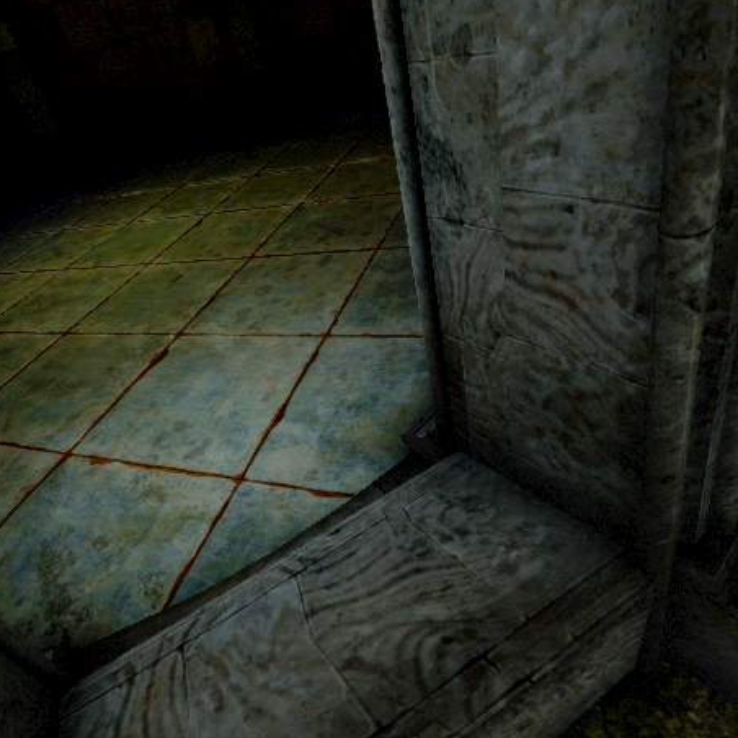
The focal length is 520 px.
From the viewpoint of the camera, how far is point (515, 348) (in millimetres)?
1392

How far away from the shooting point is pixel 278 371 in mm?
2931

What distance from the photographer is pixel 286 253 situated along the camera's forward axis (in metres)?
4.23

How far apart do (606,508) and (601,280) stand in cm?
68

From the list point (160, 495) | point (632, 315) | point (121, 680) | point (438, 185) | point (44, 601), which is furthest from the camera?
point (160, 495)

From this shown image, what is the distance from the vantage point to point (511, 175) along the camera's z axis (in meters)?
1.12

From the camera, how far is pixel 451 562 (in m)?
1.54

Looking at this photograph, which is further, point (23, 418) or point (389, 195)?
point (389, 195)

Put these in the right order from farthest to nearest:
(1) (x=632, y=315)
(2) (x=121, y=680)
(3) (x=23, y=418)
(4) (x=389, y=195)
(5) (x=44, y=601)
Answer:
(4) (x=389, y=195) > (3) (x=23, y=418) > (5) (x=44, y=601) > (2) (x=121, y=680) > (1) (x=632, y=315)

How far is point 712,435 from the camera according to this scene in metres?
1.23

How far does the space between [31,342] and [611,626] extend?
420cm

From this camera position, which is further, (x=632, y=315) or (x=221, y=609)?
(x=221, y=609)

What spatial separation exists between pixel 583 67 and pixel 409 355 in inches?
77.5

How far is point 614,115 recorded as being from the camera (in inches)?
36.1

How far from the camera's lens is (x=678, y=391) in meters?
1.08

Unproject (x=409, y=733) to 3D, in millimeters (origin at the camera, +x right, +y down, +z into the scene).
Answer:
(87, 845, 1215)

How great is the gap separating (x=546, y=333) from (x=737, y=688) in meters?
1.15

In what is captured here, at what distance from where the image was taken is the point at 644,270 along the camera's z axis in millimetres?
1027

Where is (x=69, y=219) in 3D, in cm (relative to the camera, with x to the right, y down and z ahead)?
(-399, -198, 660)

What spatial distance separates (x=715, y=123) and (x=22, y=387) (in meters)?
3.85

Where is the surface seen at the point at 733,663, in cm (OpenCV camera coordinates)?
(96, 79, 148)

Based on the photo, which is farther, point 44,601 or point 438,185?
point 44,601

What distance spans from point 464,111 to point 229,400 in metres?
2.06
